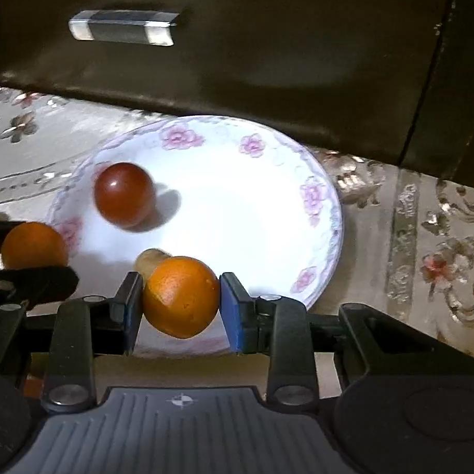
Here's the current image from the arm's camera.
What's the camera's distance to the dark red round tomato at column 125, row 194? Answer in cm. 23.5 centimeters.
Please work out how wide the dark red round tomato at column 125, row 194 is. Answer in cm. 3.9 centimeters.
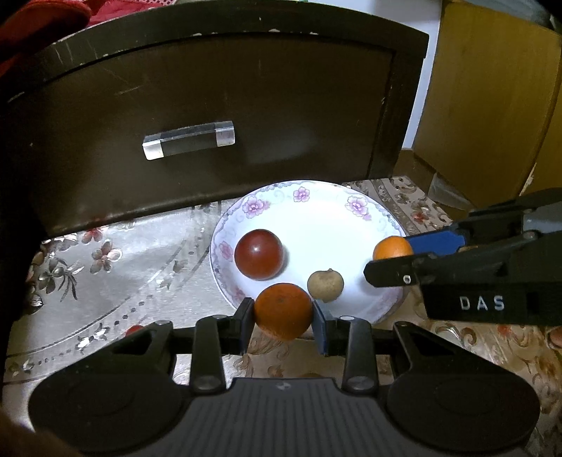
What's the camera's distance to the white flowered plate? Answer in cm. 27.2 centimeters.
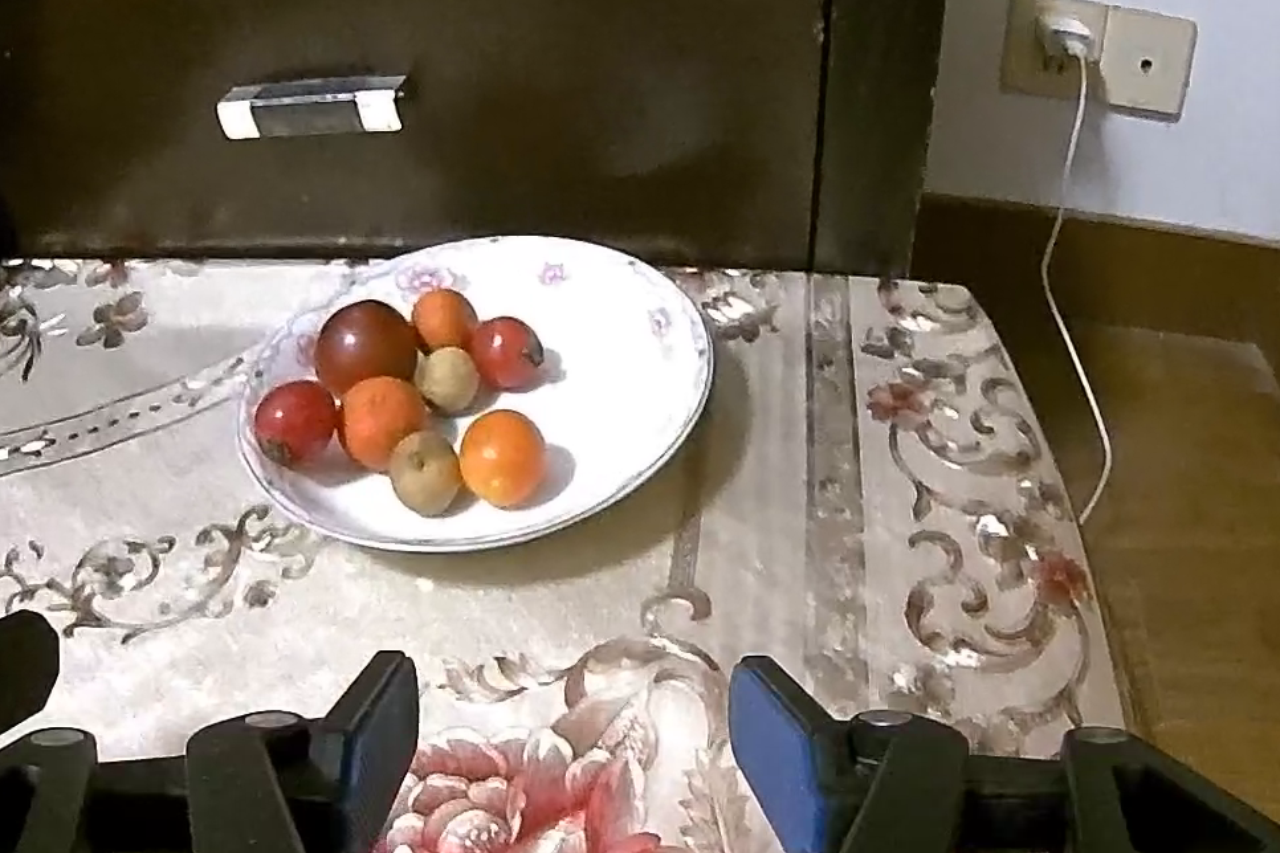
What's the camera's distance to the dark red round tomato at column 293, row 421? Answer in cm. 33.7 centimeters.
